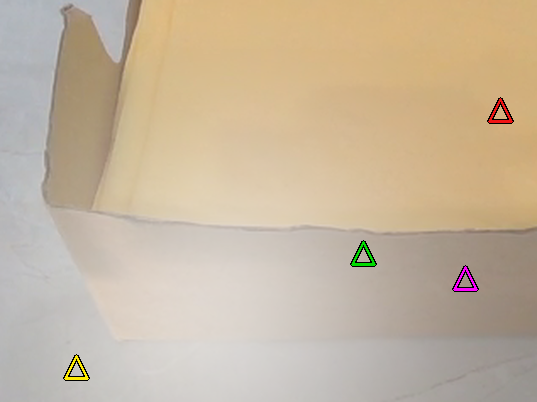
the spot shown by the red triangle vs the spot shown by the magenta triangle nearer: the spot shown by the magenta triangle
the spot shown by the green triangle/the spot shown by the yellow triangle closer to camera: the spot shown by the green triangle
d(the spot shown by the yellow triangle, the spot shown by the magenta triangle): 90 millimetres
